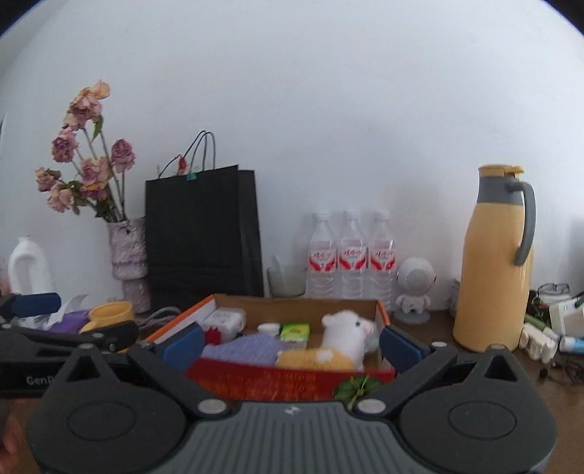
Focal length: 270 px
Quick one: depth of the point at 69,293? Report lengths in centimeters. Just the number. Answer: 82
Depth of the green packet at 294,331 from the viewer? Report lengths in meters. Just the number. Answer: 0.48
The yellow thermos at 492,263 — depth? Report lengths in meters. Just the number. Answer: 0.35
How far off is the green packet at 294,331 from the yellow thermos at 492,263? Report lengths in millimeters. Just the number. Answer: 360
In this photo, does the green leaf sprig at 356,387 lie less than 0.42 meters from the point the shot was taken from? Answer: Yes.
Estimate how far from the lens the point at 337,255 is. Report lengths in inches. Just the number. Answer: 22
